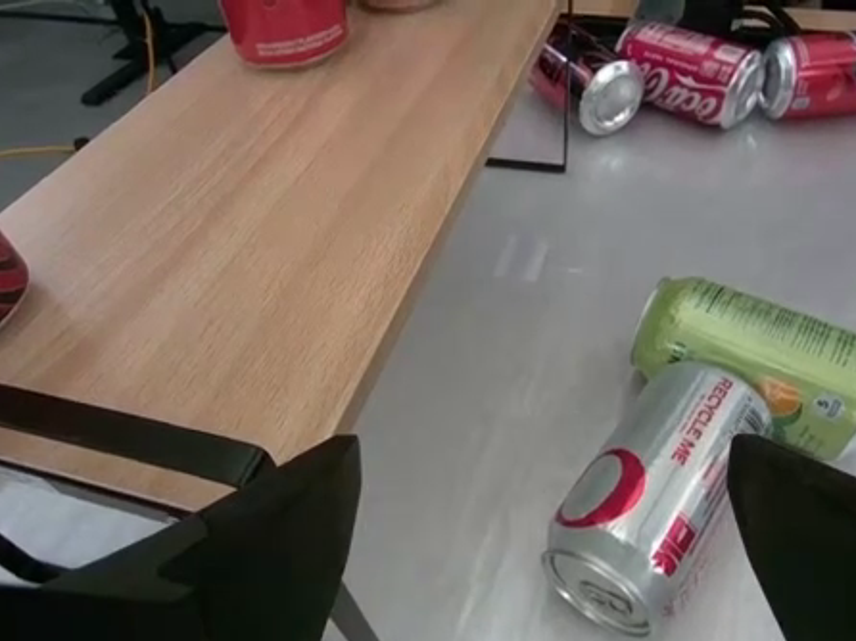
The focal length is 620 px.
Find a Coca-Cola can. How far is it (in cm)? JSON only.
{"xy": [649, 496], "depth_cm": 25.1}
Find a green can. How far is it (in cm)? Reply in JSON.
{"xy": [818, 367], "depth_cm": 29.4}
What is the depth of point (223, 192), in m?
0.268
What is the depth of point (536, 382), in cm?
37.7
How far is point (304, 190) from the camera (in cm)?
26.6
